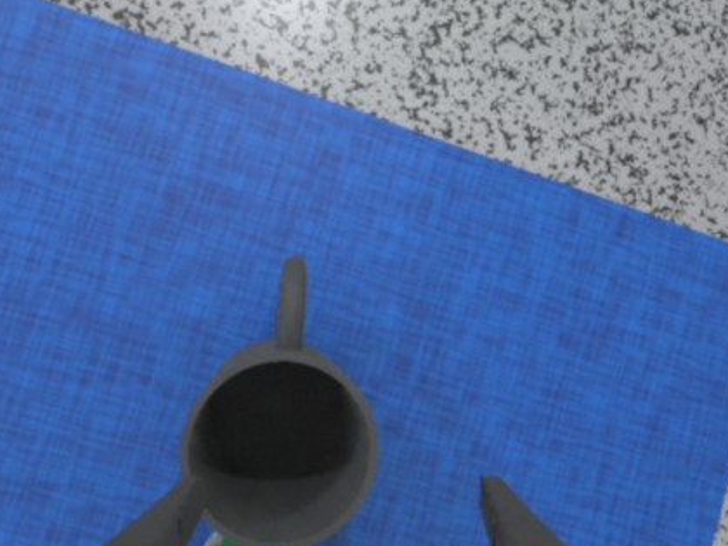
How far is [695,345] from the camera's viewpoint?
0.341 meters

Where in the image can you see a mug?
[281, 437]

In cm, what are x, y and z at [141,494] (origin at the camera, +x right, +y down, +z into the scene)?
(-10.3, 10.3, 29.6)

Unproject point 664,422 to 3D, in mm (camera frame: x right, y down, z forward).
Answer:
(157, 78, 336)

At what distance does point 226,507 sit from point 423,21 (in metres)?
0.246

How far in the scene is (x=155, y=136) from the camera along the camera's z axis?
0.999 ft

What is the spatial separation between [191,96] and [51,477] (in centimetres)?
18.7

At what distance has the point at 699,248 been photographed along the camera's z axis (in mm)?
343

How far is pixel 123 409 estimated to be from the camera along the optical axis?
29.7 centimetres

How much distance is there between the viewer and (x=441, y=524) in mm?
316

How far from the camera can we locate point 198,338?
0.303 metres

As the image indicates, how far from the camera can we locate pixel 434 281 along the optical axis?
321mm

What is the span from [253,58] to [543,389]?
8.60 inches

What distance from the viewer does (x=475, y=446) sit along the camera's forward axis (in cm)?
32.1
